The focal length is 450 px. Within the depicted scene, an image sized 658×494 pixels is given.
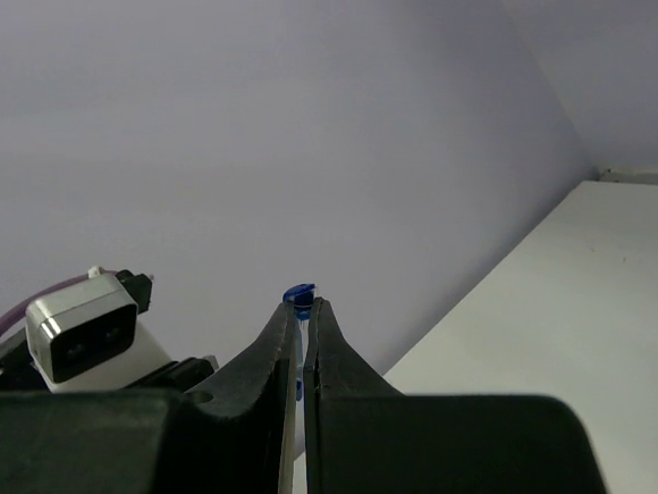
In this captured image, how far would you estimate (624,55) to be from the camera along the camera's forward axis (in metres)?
0.561

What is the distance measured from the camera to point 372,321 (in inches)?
27.90

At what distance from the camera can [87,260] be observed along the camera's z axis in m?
0.570

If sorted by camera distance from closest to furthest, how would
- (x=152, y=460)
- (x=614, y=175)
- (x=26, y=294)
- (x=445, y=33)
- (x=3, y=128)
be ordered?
(x=152, y=460), (x=3, y=128), (x=26, y=294), (x=445, y=33), (x=614, y=175)

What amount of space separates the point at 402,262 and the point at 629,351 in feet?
1.058

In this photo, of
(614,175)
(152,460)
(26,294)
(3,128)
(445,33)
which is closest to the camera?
(152,460)

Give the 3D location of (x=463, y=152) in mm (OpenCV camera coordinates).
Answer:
(208, -145, 697)

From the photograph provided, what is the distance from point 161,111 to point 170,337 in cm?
30.6

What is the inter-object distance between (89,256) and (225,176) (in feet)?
0.667

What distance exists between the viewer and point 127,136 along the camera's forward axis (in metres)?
0.561

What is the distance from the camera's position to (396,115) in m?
0.657

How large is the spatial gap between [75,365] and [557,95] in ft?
2.450

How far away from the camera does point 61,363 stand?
0.201 m

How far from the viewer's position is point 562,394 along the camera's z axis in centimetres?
47.4

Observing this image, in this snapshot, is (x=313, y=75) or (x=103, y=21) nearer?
(x=103, y=21)

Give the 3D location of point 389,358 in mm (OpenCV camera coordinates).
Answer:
(99, 181, 728)

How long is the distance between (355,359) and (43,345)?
0.550 feet

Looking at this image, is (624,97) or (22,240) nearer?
(22,240)

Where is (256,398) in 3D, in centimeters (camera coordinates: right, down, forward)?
(-1.1, 2.4, 7.0)

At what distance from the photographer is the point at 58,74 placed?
52.5 cm

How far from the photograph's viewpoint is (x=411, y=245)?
702 mm

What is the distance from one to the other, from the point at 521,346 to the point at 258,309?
359mm

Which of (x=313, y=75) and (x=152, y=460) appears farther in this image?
(x=313, y=75)
